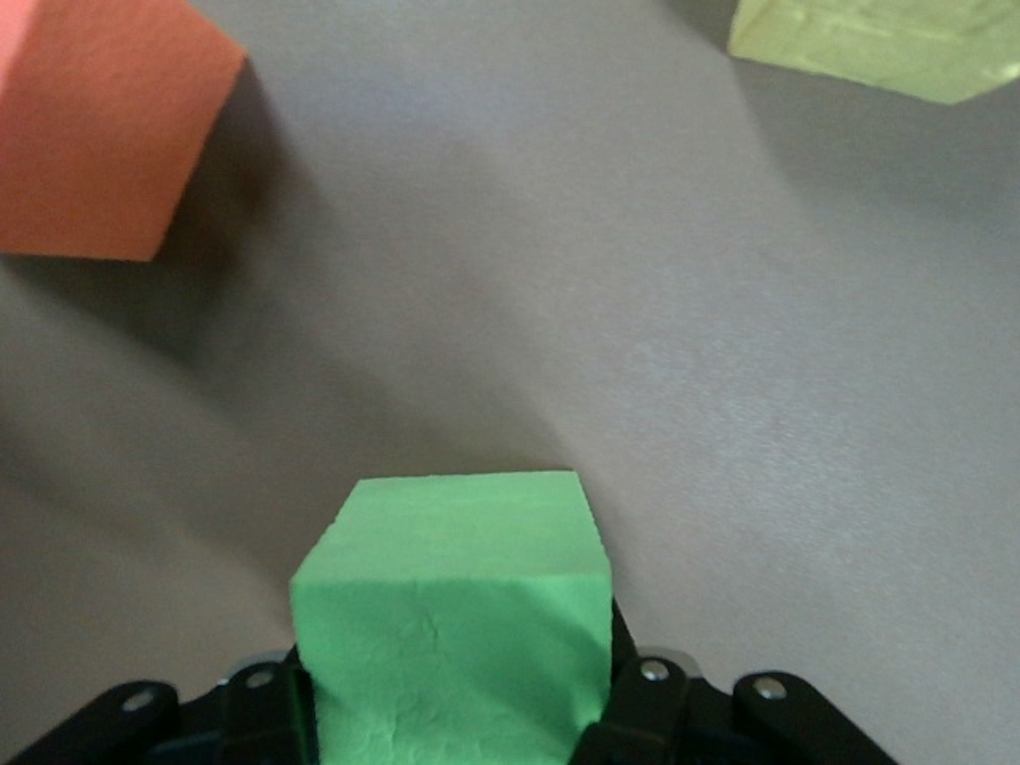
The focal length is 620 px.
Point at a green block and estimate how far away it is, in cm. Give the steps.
Location: (451, 601)
Opposite edges: (294, 618), (611, 618)
Apparent size = 611 - 294 = 317 px
Real size ~ 5.7 cm
Distance = focal length * real size / apparent size = 620 * 5.7 / 317 = 11.1 cm
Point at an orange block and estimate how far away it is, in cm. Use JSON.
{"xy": [115, 86], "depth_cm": 11.6}
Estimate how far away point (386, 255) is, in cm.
15.9
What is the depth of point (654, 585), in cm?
17.3
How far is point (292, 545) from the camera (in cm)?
17.1
